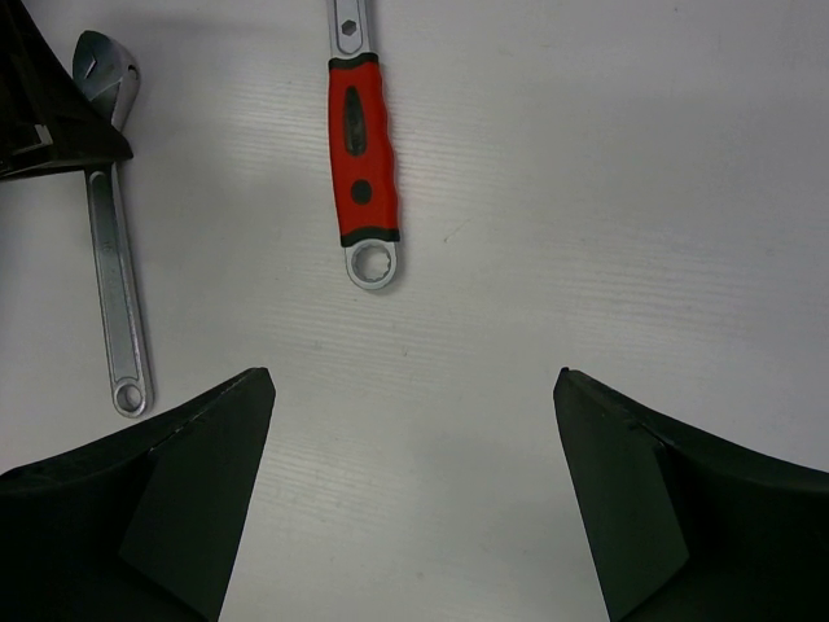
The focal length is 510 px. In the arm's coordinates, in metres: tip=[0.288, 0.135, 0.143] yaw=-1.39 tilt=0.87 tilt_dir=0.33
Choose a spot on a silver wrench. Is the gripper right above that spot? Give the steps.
Silver wrench: pixel (110, 261)
Going straight down, the gripper lands at: (458, 345)
Gap right in the picture: about -0.218 m
Gap up in the picture: about 0.052 m
Picture right, in the arm's axes = (cos(yaw), sin(yaw)) = (cos(-1.39), sin(-1.39)) = (0.180, -0.984)
Picture up, in the arm's axes = (-sin(yaw), cos(yaw)) = (0.984, 0.180)
Move = gap right * picture right + gap up * picture up = -0.218 * (0.180, -0.984) + 0.052 * (0.984, 0.180) = (0.012, 0.224) m
New position = tip + move = (0.288, 0.135) + (0.012, 0.224) = (0.300, 0.359) m
Distance to move = sqrt(0.012^2 + 0.224^2) = 0.224 m
Lined up (within 0.02 m)? 0.224 >= 0.02, so no
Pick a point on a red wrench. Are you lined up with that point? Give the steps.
Red wrench: pixel (358, 143)
Going straight down, the gripper lands at: (458, 345)
Gap right in the picture: about -0.054 m
Gap up in the picture: about 0.112 m
Picture right, in the arm's axes = (cos(yaw), sin(yaw)) = (cos(-1.39), sin(-1.39)) = (0.180, -0.984)
Picture up, in the arm's axes = (-sin(yaw), cos(yaw)) = (0.984, 0.180)
Move = gap right * picture right + gap up * picture up = -0.054 * (0.180, -0.984) + 0.112 * (0.984, 0.180) = (0.100, 0.073) m
New position = tip + move = (0.288, 0.135) + (0.100, 0.073) = (0.388, 0.208) m
Distance to move = sqrt(0.100^2 + 0.073^2) = 0.124 m
Lined up (within 0.02 m)? 0.124 >= 0.02, so no
